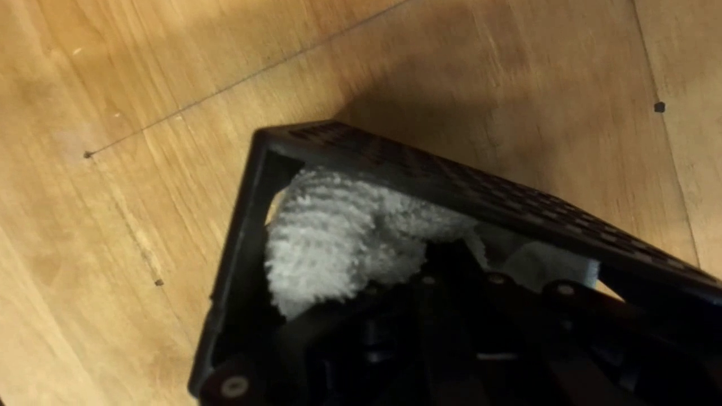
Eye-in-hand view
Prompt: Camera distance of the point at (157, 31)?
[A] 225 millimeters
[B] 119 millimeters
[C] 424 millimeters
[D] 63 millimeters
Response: [A] 225 millimeters

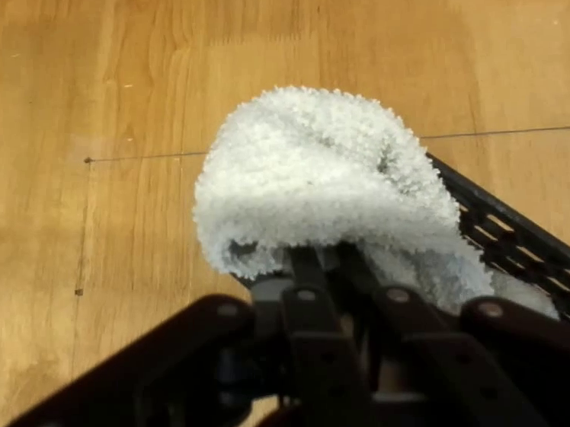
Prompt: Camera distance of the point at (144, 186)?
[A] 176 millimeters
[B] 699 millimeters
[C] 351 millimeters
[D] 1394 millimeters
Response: [C] 351 millimeters

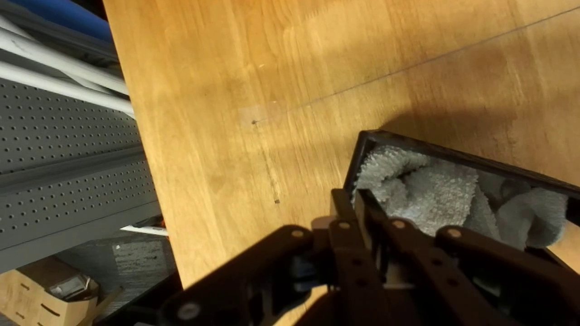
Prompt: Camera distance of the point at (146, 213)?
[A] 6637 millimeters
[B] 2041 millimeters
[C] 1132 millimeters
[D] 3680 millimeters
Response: [C] 1132 millimeters

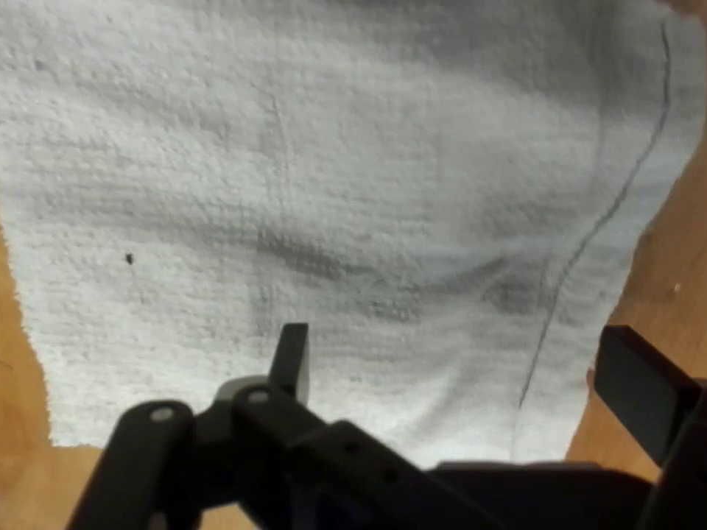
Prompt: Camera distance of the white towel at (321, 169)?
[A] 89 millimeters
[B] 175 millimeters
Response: [B] 175 millimeters

